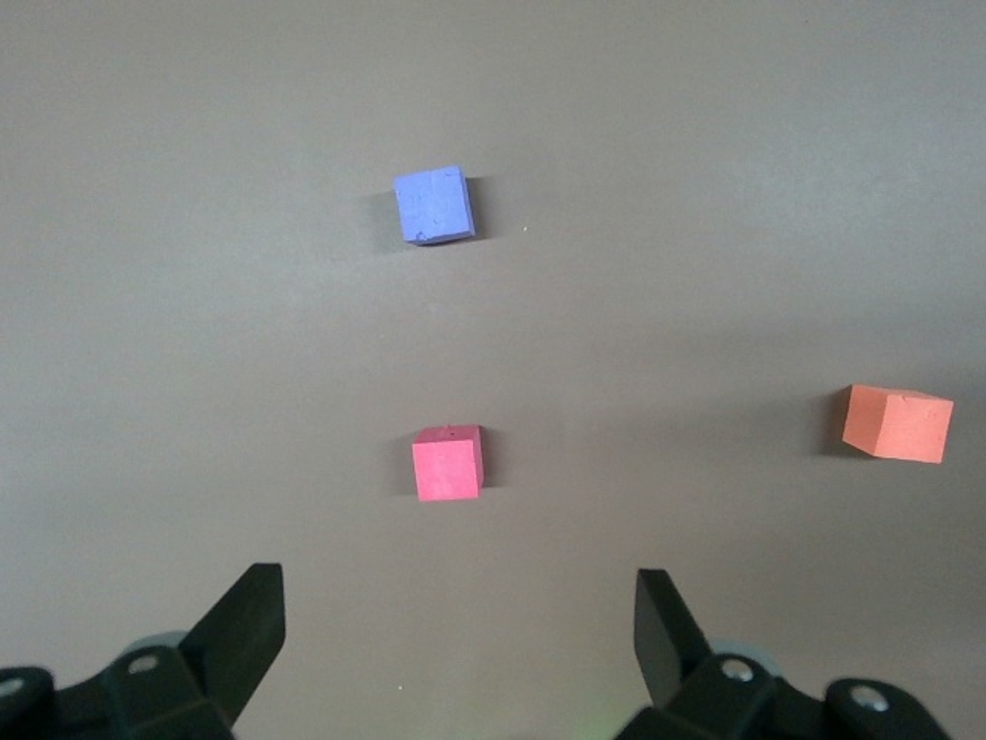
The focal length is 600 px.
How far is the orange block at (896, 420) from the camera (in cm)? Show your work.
Physical size ≈ 6.4 cm
Edge pixels: (889, 458), (902, 390)
Size in pixels = sqrt((902 - 889)^2 + (458 - 390)^2) = 69 px
Depth = focal length * physical size / size in pixels = 600 * 6.4 / 69 = 55.7 cm
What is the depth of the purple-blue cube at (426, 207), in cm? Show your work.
Physical size ≈ 6.7 cm
Edge pixels: (398, 213), (471, 200)
Size in pixels = sqrt((471 - 398)^2 + (213 - 200)^2) = 74 px
Depth = focal length * physical size / size in pixels = 600 * 6.7 / 74 = 54.3 cm
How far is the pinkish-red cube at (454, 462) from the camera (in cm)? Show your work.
Physical size ≈ 6.7 cm
Edge pixels: (414, 465), (483, 461)
Size in pixels = sqrt((483 - 414)^2 + (465 - 461)^2) = 69 px
Depth = focal length * physical size / size in pixels = 600 * 6.7 / 69 = 58.3 cm
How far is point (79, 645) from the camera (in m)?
0.69
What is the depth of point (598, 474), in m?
0.63
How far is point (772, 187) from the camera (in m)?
0.57
